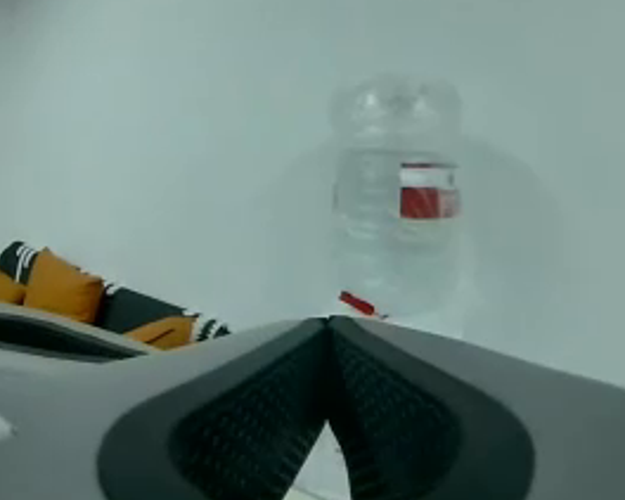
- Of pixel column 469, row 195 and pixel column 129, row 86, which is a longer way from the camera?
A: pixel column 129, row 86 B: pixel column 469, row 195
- A
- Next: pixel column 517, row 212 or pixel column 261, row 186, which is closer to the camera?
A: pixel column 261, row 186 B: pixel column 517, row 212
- B
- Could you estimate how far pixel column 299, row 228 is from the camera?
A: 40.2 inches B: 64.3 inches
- A
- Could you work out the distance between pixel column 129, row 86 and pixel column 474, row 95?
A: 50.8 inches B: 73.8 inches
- A
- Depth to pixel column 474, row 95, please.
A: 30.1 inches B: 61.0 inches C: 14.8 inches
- A
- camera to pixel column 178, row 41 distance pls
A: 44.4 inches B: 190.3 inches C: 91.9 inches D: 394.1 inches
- A
